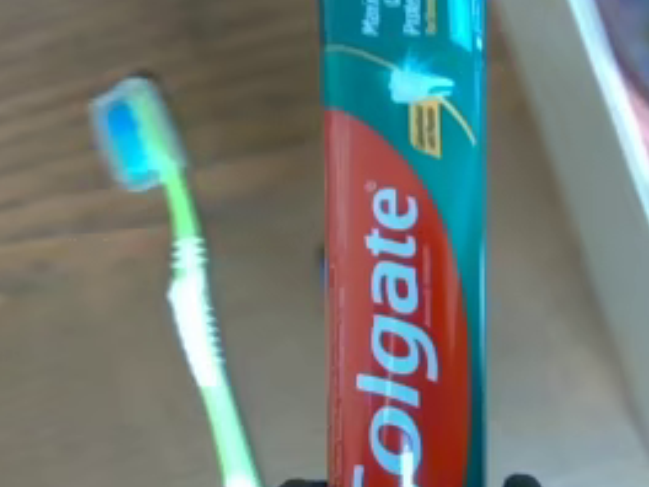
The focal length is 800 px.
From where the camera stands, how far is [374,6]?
3.22 inches

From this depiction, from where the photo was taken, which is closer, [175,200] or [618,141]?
[618,141]

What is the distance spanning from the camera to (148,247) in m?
0.292

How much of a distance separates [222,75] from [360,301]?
9.20 inches

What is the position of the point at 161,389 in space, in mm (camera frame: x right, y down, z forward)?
(-56, 51, 285)

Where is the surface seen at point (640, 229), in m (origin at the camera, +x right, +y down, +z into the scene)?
(0.078, -0.003, 0.192)

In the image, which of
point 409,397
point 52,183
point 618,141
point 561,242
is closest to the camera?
point 409,397

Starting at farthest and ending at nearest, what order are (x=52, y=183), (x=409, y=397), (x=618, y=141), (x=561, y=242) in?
(x=52, y=183) > (x=561, y=242) > (x=618, y=141) > (x=409, y=397)

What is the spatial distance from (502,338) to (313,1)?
0.141 meters

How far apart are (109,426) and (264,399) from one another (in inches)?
2.17

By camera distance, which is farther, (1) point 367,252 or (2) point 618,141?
(2) point 618,141

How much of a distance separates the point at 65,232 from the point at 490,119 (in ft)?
0.521

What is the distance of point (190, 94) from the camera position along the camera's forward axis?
0.298 m

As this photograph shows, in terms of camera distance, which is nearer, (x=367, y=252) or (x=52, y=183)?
(x=367, y=252)

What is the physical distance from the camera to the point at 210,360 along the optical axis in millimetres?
282

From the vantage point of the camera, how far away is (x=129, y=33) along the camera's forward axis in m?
0.304

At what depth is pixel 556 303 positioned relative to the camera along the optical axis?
27.2cm

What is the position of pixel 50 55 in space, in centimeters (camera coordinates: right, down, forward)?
(-10.2, -7.0, 30.6)

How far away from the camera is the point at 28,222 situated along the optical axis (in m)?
0.299

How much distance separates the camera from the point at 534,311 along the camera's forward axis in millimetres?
273

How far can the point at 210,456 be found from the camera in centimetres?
28.0

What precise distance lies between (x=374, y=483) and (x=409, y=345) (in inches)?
0.51

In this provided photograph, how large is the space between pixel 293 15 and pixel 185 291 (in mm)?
108
